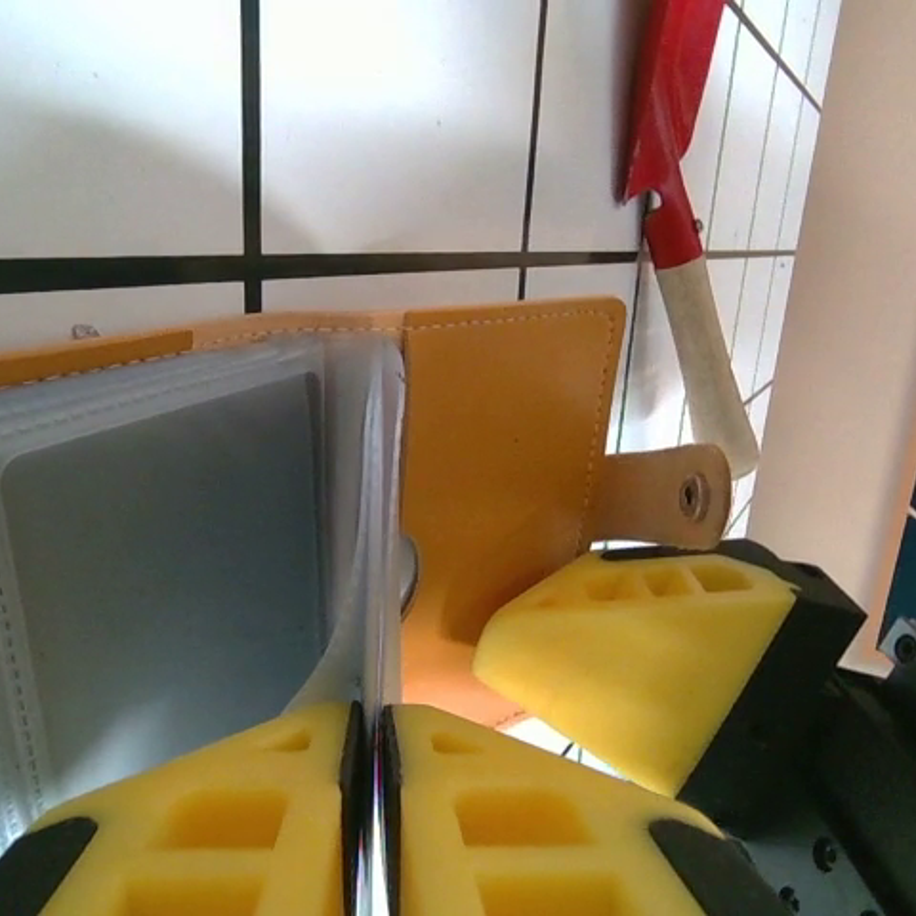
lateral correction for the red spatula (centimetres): right 9.5
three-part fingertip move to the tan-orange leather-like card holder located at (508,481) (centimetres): right 2.8, up 0.1, forward 6.6
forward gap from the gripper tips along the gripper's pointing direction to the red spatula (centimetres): 19.8
